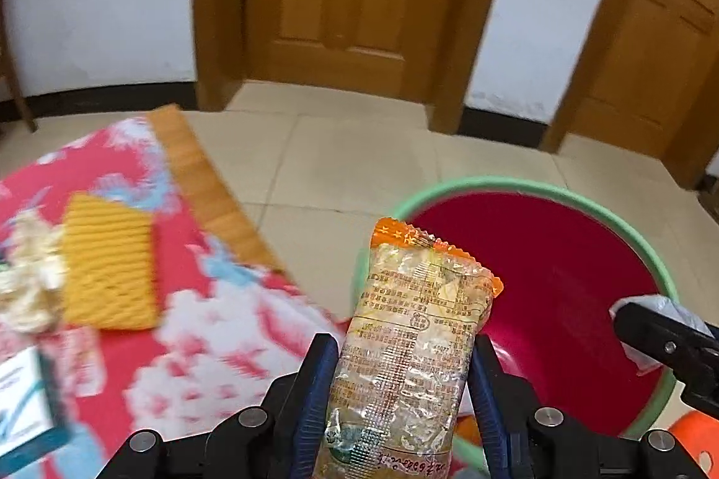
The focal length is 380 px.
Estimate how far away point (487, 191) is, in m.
0.324
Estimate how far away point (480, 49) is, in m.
1.138
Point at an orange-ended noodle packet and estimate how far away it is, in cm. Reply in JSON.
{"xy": [383, 457], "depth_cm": 9.0}
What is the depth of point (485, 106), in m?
1.309
